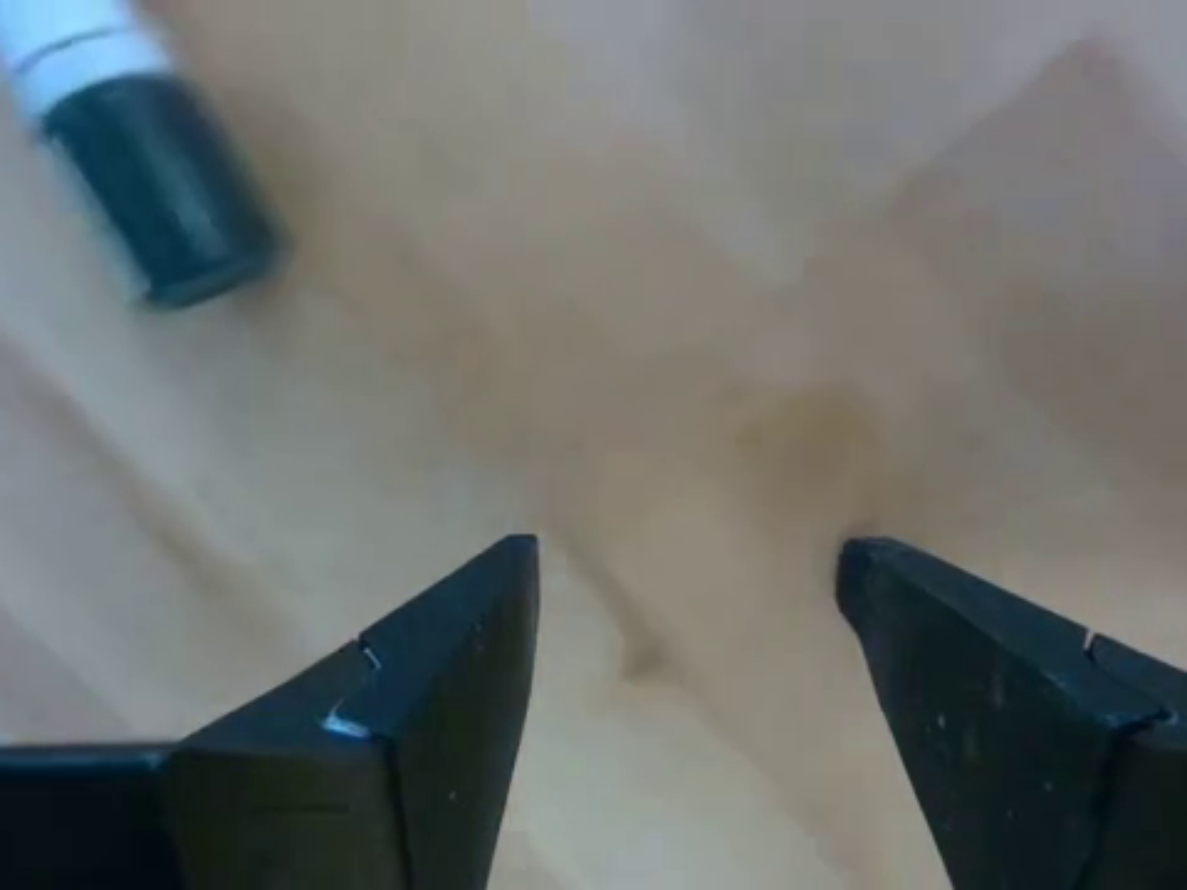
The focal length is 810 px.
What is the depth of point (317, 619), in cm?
12.5
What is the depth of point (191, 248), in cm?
10.0
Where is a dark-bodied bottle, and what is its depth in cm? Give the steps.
Pixel: (134, 129)
Edges: (66, 170), (190, 92)
Span in the image = √((190 − 66)² + (170 − 92)²) = 146 px
True span ≈ 1.7 cm
Depth = focal length × true span / span in the image = 810 × 1.7 / 146 = 9.4 cm
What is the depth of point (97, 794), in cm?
3.3
